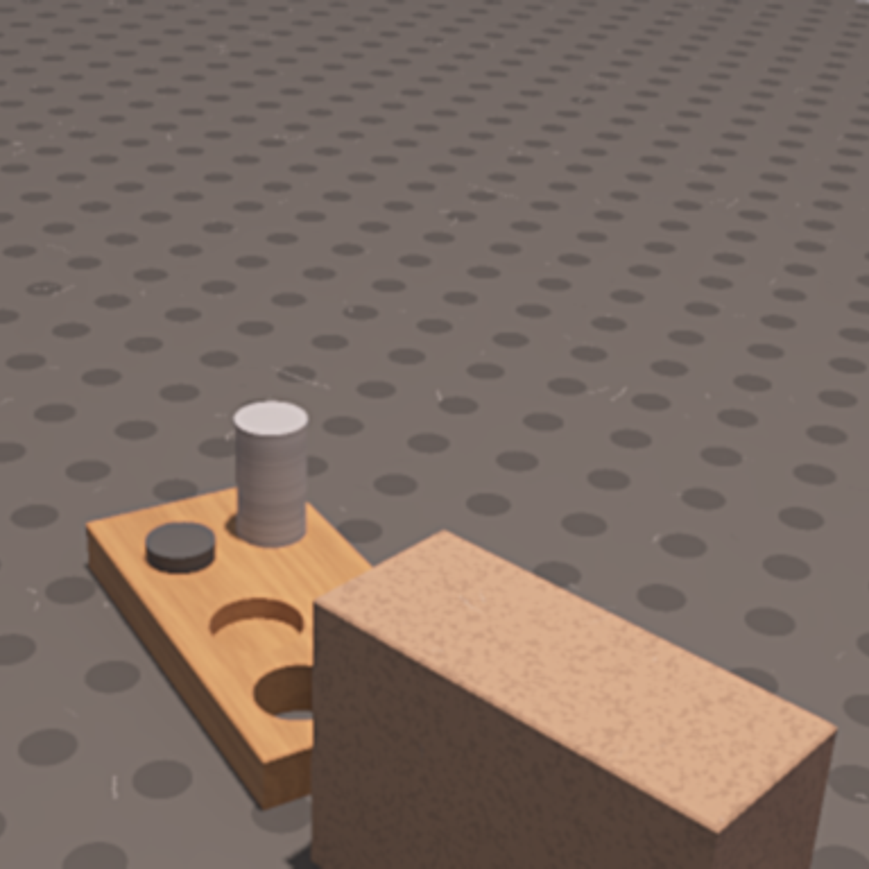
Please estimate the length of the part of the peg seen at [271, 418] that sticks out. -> 1.6 inches
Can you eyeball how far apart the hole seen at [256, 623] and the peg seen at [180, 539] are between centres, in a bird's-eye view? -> 1.8 inches
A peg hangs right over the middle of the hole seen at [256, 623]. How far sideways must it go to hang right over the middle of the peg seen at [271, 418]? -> 2.1 inches
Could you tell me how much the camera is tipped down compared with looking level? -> 27°
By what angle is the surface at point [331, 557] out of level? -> 0°
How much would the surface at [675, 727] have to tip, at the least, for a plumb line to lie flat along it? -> 90°
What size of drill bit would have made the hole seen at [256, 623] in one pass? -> 1.1 inches
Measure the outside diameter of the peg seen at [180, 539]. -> 0.9 inches
